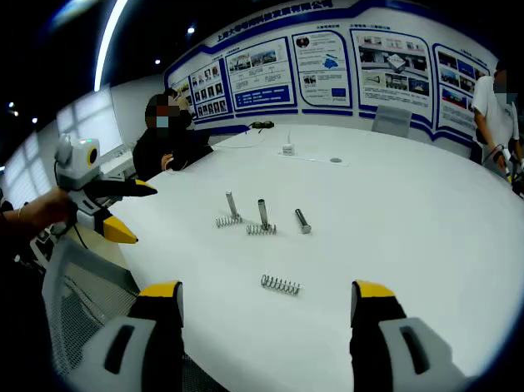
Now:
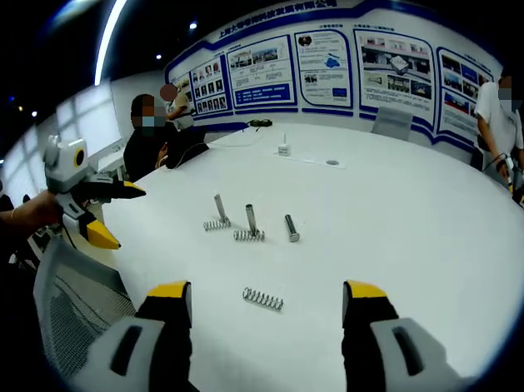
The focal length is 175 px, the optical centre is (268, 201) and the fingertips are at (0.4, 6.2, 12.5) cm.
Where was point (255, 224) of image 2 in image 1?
[266, 218]
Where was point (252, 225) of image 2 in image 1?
[263, 220]
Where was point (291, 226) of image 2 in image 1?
[302, 219]
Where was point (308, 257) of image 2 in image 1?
[319, 248]
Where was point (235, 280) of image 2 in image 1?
[250, 271]
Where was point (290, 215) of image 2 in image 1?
[300, 209]
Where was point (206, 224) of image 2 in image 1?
[218, 220]
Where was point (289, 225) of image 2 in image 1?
[300, 218]
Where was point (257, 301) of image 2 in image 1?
[275, 287]
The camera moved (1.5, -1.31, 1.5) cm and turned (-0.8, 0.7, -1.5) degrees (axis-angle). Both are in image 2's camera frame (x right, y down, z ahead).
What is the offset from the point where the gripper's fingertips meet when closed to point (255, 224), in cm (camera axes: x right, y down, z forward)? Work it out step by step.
Same point in image 1: (266, 218)
Lens distortion: small
Corrected for the turn = (266, 218) rotated by (0.8, -0.7, 1.5) degrees = (263, 215)
Shift in y = 215 - 224 = -9 px, too small to triangulate
Estimated depth ≈ 29.1 cm
Right of the camera = (x - centre x) * depth / focal length = (255 - 268) * 29.1 / 175 = -2.2 cm
Down from the camera = (y - centre y) * depth / focal length = (224 - 201) * 29.1 / 175 = 3.8 cm
From the fingertips = (right, down, depth) - fingertips = (-2.2, 3.8, 29.1) - (0.4, 6.2, 12.5) = (-2.6, -2.4, 16.6) cm
Would the fingertips close on that exact spot? no
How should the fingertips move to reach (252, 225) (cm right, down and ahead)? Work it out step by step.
Same point in image 1: (263, 220)
Lens distortion: small
Corrected for the turn = (263, 220) rotated by (0.8, -0.7, 1.5) degrees = (260, 217)
Shift in x = 260 - 252 = 8 px, too small to triangulate
Estimated depth ≈ 29.0 cm
Right of the camera = (x - centre x) * depth / focal length = (252 - 268) * 29.0 / 175 = -2.7 cm
Down from the camera = (y - centre y) * depth / focal length = (225 - 201) * 29.0 / 175 = 4.0 cm
From the fingertips = (right, down, depth) - fingertips = (-2.7, 4.0, 29.0) - (0.4, 6.2, 12.5) = (-3.1, -2.2, 16.5) cm
Would the fingertips close on that exact spot? no
